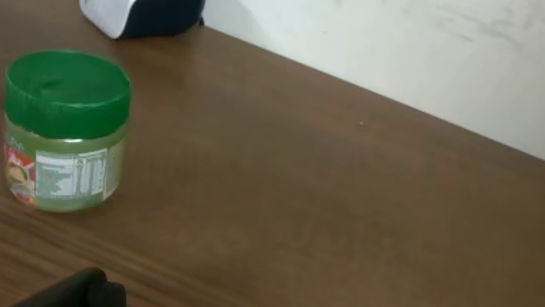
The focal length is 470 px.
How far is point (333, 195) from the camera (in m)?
0.412
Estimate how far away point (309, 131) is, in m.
0.489
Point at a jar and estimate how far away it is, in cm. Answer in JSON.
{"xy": [68, 88], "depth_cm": 26.6}
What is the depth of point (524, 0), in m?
0.562
